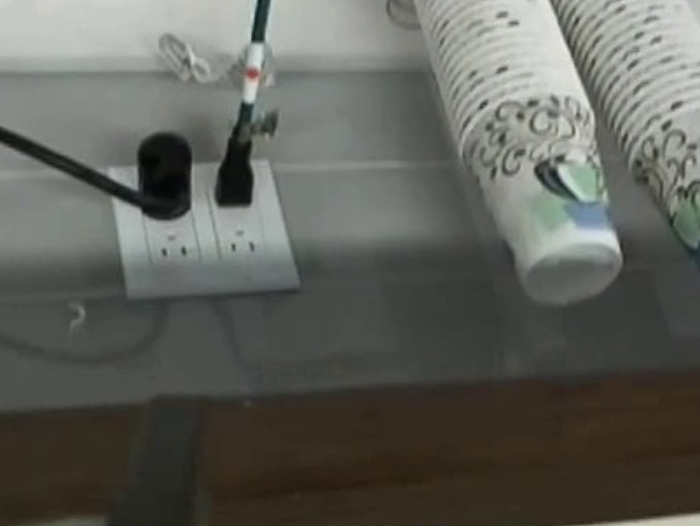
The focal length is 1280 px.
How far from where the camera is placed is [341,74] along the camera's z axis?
3.332ft

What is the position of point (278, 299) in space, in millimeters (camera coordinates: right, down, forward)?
(-49, 25, 862)

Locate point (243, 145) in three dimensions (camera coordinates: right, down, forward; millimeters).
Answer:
(-70, -77, 842)

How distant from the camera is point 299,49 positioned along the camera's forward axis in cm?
101.2

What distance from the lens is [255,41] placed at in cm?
80.6

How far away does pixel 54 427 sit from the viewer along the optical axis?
14.92 inches

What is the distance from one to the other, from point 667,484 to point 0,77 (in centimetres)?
67.2

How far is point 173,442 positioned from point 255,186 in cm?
75.1

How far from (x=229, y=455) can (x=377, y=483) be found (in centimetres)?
4.6

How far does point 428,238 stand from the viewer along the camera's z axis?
0.924 metres

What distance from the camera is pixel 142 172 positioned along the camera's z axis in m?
0.830

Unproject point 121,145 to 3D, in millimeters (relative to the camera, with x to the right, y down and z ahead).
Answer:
(-165, -84, 918)

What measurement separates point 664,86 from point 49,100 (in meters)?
0.434

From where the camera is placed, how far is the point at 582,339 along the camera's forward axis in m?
0.893

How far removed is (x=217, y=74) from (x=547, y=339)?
305 mm

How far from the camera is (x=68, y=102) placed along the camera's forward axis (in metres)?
0.936

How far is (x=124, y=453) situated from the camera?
0.376 metres
